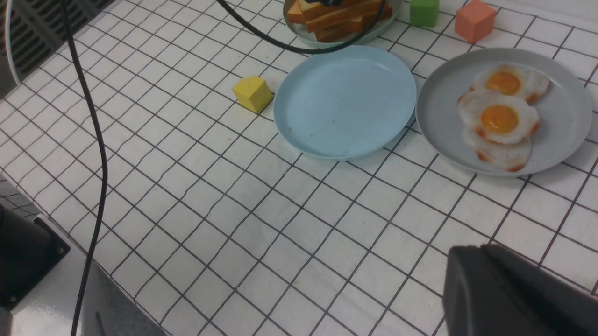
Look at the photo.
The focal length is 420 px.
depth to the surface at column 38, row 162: 0.636 m
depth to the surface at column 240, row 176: 0.541 m
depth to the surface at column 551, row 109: 0.488 m
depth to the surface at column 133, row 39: 0.746 m
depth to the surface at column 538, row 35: 0.551 m
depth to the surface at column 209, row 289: 0.472 m
